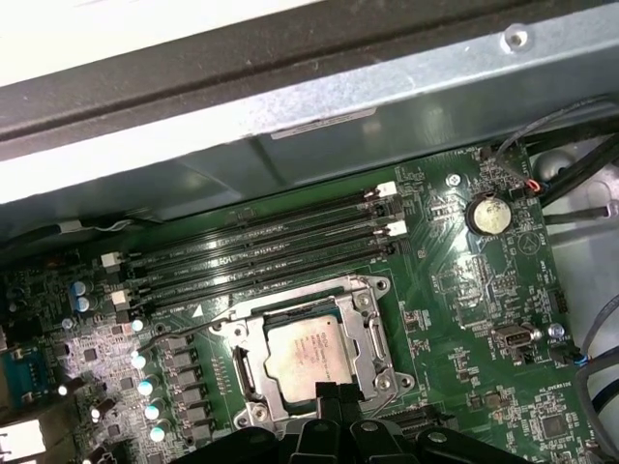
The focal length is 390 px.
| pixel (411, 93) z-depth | 63 millimetres. |
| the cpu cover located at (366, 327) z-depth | 207 millimetres. |
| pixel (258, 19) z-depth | 61 millimetres. |
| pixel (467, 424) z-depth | 211 millimetres. |
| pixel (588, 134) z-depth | 222 millimetres. |
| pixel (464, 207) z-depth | 210 millimetres. |
